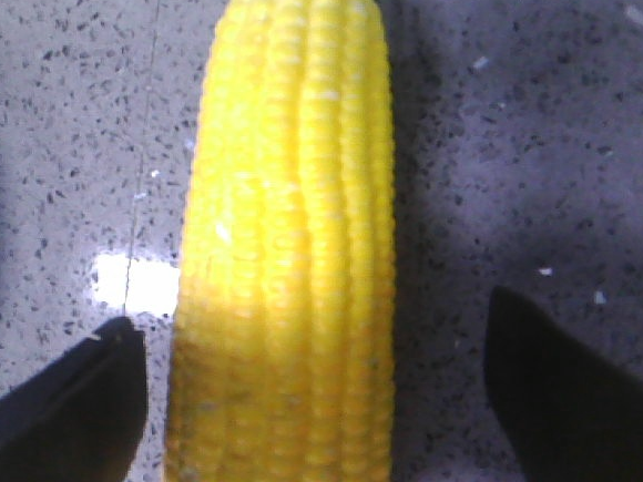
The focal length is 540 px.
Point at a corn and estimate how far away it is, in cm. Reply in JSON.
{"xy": [281, 396], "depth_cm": 10.2}
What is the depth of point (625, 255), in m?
0.14
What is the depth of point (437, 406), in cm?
14.3
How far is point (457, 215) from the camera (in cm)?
14.3
